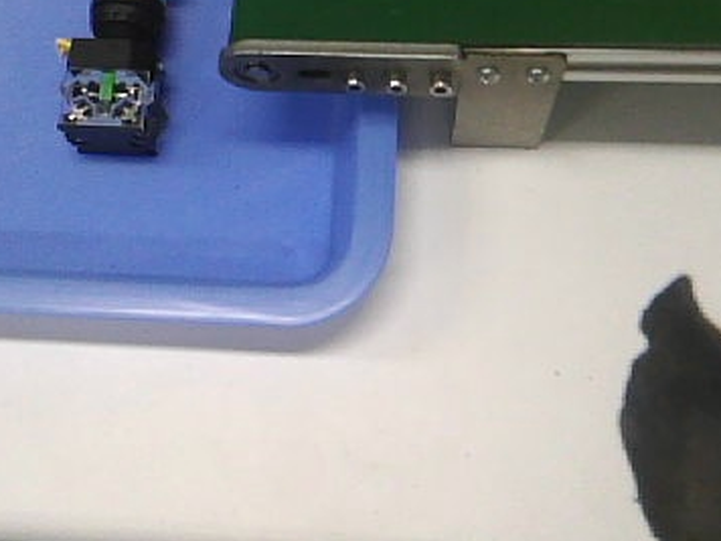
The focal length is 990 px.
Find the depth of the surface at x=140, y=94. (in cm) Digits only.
36.0
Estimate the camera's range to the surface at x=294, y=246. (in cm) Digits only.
37.0
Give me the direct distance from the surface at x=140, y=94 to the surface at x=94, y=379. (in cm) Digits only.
10.5
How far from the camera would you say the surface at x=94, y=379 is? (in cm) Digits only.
35.5
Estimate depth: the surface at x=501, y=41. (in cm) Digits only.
31.9
